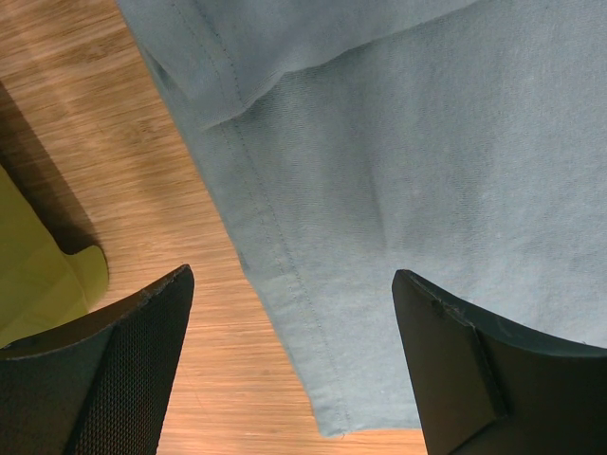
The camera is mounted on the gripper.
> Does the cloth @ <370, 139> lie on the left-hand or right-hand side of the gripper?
Right.
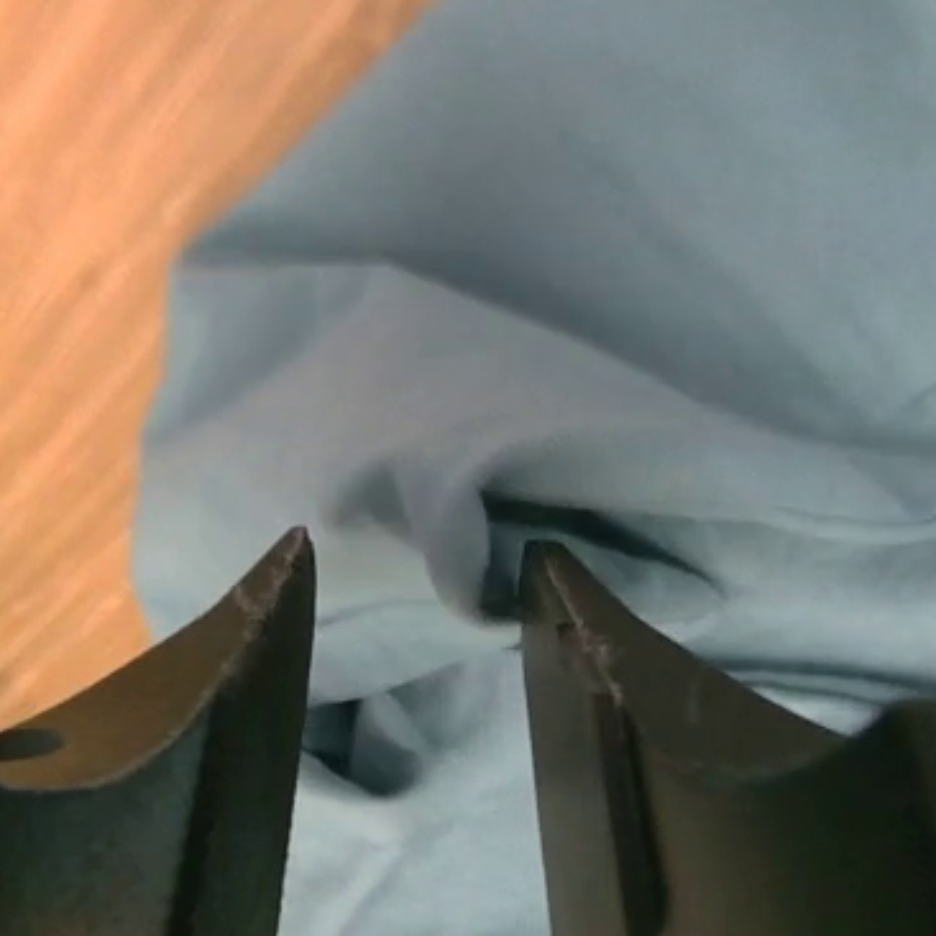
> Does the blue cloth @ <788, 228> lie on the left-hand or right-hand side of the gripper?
Right.
